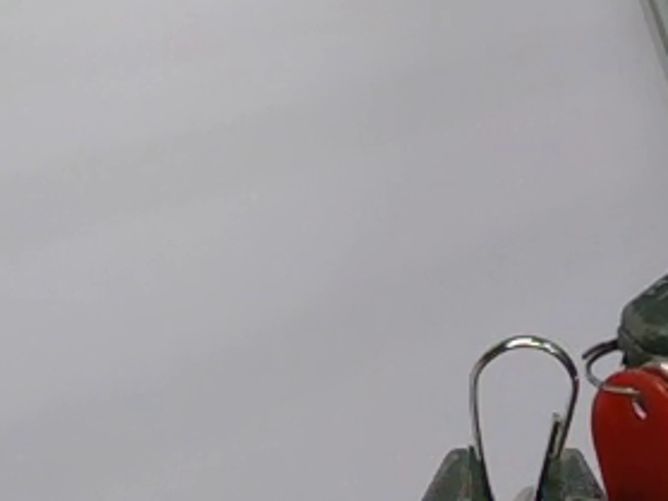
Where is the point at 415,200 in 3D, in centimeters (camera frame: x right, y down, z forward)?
(6.7, -3.9, 82.8)

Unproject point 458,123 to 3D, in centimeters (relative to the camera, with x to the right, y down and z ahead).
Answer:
(10.4, -10.2, 85.5)

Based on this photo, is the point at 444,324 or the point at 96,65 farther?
the point at 444,324

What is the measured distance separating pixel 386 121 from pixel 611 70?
0.24m

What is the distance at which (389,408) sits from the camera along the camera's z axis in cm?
79.6

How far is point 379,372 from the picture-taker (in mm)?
797

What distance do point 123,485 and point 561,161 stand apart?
1.468 feet

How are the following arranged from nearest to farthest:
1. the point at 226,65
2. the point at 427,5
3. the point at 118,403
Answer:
the point at 118,403, the point at 226,65, the point at 427,5

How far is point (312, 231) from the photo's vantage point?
2.580 feet

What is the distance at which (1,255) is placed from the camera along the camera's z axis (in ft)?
2.28

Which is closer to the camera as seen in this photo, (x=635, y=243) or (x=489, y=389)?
(x=489, y=389)

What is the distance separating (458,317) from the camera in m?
0.83

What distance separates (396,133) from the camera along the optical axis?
2.716 ft

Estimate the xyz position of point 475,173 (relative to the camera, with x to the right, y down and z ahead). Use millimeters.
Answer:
(118, -62, 855)

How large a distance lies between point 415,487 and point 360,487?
0.05 metres

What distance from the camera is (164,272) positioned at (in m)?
0.74

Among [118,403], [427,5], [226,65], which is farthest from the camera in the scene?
[427,5]

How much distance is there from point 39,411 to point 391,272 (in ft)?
0.89

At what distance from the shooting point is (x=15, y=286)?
2.284 ft

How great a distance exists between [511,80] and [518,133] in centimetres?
4.5

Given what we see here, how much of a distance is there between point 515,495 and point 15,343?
2.010 ft

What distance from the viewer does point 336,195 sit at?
2.623 ft

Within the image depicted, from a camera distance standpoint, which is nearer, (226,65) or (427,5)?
(226,65)
